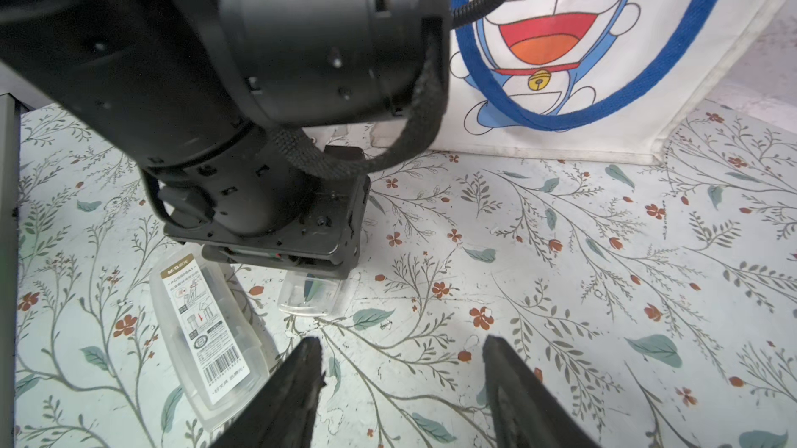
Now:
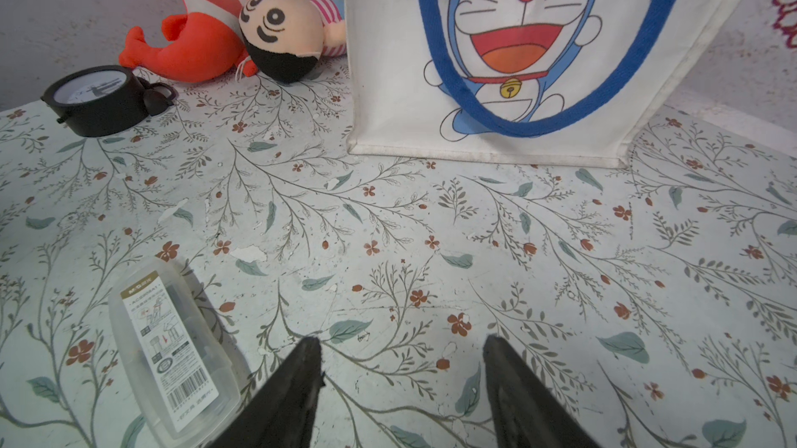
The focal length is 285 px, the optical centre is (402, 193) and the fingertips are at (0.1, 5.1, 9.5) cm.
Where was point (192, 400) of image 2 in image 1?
[226, 376]
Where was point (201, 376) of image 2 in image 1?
[233, 353]
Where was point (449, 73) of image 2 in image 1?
[476, 64]
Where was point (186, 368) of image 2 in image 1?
[220, 345]
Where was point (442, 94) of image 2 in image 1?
[468, 86]
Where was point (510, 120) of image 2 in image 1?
[538, 113]
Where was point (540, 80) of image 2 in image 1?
[571, 71]
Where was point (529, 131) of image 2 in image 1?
[558, 125]
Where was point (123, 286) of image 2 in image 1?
[162, 266]
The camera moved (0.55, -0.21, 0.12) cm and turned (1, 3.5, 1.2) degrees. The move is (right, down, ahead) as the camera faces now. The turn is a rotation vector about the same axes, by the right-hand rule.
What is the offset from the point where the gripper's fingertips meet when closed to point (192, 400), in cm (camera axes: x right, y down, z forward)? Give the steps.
Same point in image 1: (226, 376)
Lens distortion: small
With the camera's turn undone = (226, 376) rotated by (-1, -3.5, -1.2) degrees = (203, 395)
Shift in x = 203 − 192 = 11 px
Pixels from centre = 203 − 402 = -199 px
Depth = (focal length × move right − pixels from centre × move ahead) ÷ shift = (285 × 0.55 − (-199) × 0.12) ÷ 11 = (156.75 − (-23.88)) ÷ 11 = 180.63 ÷ 11 = 16.4 cm
Right of the camera ≈ -12.1 cm
Down from the camera ≈ 11.2 cm
From the fingertips = (right, down, depth) − fingertips = (-12.1, 11.2, 16.4) − (0.1, 5.1, 9.5) = (-12.2, 6.1, 6.9) cm
Between the fingers? no
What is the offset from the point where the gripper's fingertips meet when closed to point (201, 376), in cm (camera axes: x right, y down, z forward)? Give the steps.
Same point in image 1: (233, 353)
Lens distortion: small
With the camera's turn undone = (233, 353) rotated by (-1, -3.5, -1.2) degrees = (210, 370)
Shift in x = 210 − 201 = 9 px, too small to triangulate
Depth ≈ 17.8 cm
Right of the camera ≈ -12.7 cm
Down from the camera ≈ 10.7 cm
From the fingertips = (right, down, depth) − fingertips = (-12.7, 10.7, 17.8) − (0.1, 5.1, 9.5) = (-12.8, 5.6, 8.3) cm
Between the fingers? no
